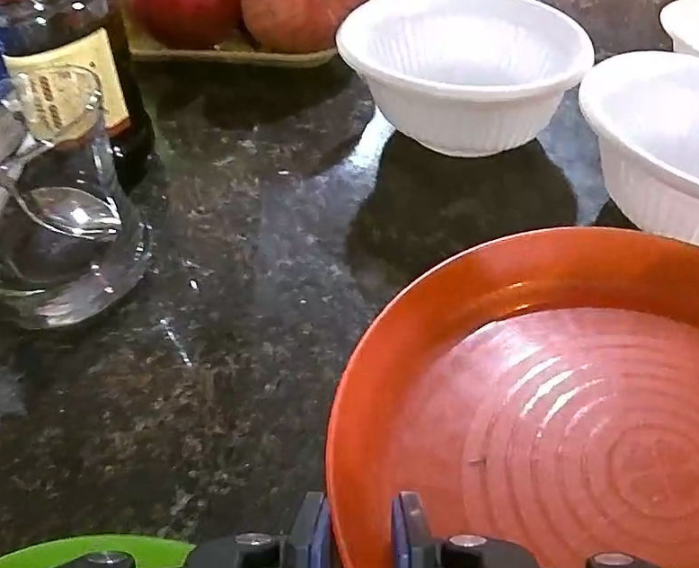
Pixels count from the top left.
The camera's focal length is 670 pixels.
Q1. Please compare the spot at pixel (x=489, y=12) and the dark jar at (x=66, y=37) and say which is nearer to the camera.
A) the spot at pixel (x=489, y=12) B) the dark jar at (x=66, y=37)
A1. B

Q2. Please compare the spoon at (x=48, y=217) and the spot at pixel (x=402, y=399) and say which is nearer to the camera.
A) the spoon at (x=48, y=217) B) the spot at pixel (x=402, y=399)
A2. B

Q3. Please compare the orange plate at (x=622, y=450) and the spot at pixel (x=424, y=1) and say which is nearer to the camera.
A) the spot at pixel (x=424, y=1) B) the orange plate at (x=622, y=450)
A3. B

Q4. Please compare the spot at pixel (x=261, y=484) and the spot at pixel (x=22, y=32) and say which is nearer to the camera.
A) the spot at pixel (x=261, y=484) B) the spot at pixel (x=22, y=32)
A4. A

